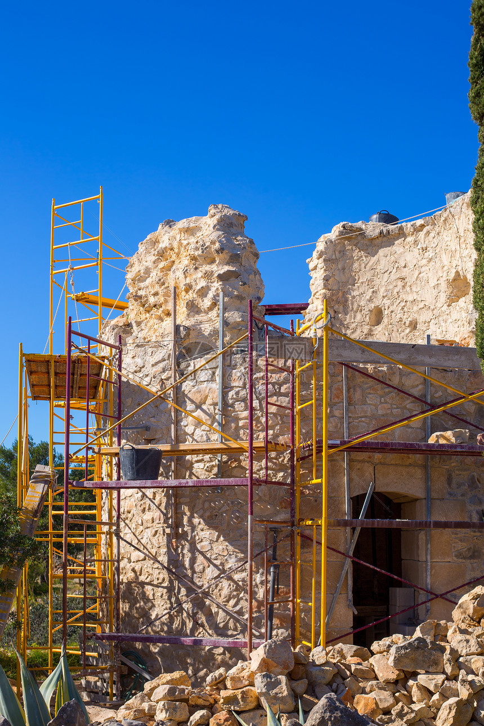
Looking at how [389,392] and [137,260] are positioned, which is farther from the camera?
[137,260]

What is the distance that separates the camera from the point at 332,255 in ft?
42.8

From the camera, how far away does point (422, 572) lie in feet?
27.6

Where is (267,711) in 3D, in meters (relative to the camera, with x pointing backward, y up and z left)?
(-5.57, -2.56, -0.18)

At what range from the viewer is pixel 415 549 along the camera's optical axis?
8.60 metres

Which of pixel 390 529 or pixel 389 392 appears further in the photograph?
pixel 390 529

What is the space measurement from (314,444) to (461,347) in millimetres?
1912

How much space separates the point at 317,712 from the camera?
4297 mm

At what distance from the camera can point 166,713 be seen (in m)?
5.66

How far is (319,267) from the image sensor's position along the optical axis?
43.0ft

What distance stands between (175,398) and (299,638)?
3.01 m

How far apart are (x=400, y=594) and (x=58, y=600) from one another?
10017 millimetres

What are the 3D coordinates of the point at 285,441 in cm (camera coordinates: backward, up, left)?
(-853, -89, -49)

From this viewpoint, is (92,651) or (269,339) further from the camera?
(92,651)

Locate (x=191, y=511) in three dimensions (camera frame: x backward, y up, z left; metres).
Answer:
(-8.64, -1.70, 0.58)

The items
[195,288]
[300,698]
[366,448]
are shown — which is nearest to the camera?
[300,698]

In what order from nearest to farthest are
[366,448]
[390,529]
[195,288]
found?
[366,448] < [195,288] < [390,529]

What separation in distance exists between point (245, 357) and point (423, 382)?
2.12m

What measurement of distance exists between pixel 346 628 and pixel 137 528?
268 cm

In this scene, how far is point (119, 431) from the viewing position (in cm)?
912

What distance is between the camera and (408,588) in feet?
29.2

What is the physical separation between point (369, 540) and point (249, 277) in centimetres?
520

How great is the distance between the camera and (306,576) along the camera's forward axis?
8250 mm
